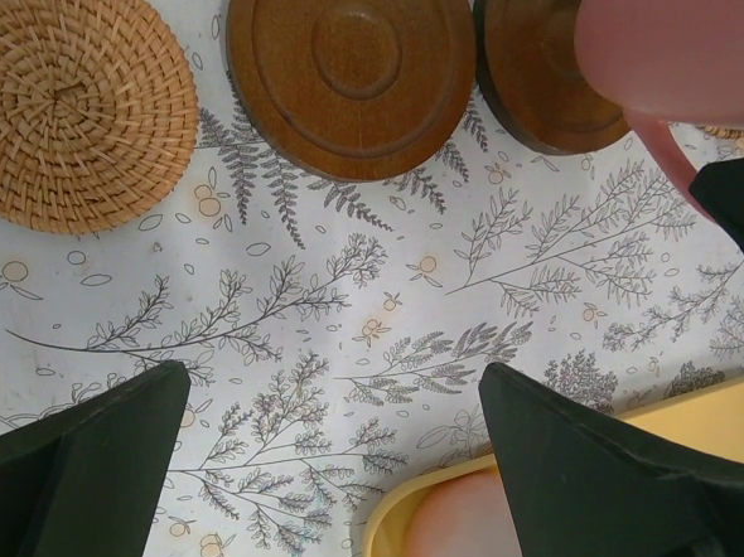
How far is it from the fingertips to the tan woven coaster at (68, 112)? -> 13.6 cm
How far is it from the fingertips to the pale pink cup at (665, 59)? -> 15.3 cm
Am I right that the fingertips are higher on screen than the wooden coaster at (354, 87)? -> no
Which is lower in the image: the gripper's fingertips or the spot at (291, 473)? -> the spot at (291, 473)
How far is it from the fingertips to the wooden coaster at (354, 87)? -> 12.9 cm
